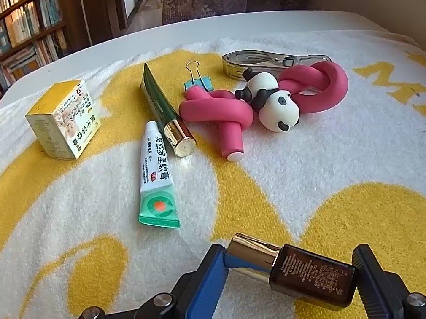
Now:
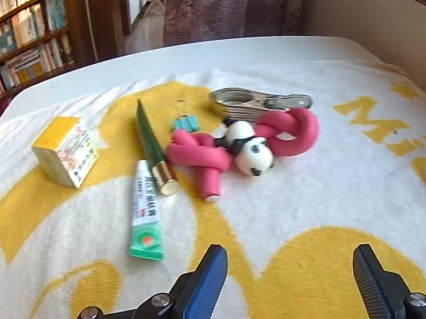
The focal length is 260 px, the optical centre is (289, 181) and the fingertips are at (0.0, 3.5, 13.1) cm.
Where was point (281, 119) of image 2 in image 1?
[305, 73]
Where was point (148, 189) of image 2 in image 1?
[159, 151]
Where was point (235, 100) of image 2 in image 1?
[250, 62]
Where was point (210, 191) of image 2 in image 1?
[232, 147]
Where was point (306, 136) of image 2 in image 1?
[335, 90]
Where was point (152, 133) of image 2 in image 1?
[162, 95]
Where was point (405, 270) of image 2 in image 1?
out of view
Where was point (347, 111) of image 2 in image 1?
[368, 73]
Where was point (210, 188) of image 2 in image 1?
[232, 145]
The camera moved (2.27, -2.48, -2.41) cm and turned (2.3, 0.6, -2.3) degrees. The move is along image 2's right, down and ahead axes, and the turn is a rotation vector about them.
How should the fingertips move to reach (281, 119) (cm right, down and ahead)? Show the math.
Same point in image 1: (305, 73)
Lens distortion: too large to triangulate
Estimated depth ≈ 22.8 cm
Right of the camera = (x - centre x) * depth / focal length = (281 - 289) * 22.8 / 260 = -0.7 cm
Down from the camera = (y - centre y) * depth / focal length = (119 - 181) * 22.8 / 260 = -5.4 cm
From the fingertips = (right, down, depth) - fingertips = (-0.7, -5.4, 22.8) - (0.0, 3.5, 13.1) = (-0.7, -8.9, 9.7) cm
Between the fingers? no
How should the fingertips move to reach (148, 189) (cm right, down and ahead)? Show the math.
Same point in image 1: (159, 151)
Lens distortion: too large to triangulate
Estimated depth ≈ 18.7 cm
Right of the camera ≈ -11.4 cm
Down from the camera ≈ 0.7 cm
From the fingertips = (right, down, depth) - fingertips = (-11.4, 0.7, 18.7) - (0.0, 3.5, 13.1) = (-11.4, -2.8, 5.6) cm
Between the fingers? no
